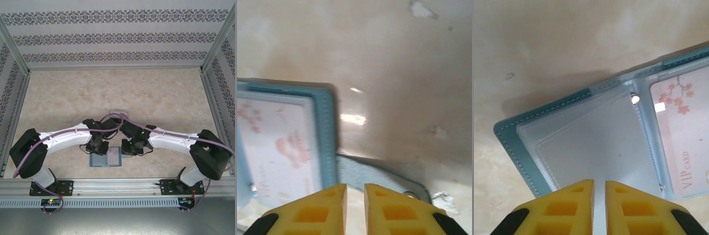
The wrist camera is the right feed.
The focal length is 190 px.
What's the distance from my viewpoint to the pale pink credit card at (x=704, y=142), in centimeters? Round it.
It's 11 centimeters away.

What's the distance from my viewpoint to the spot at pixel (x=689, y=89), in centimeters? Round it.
10 centimeters from the camera.

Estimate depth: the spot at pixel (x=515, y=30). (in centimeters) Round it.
The spot at pixel (x=515, y=30) sits about 10 centimeters away.

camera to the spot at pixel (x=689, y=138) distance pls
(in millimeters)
Roughly 114 millimeters.

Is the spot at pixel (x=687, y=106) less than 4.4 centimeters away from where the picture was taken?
No.

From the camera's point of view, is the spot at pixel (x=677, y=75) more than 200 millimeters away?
No.

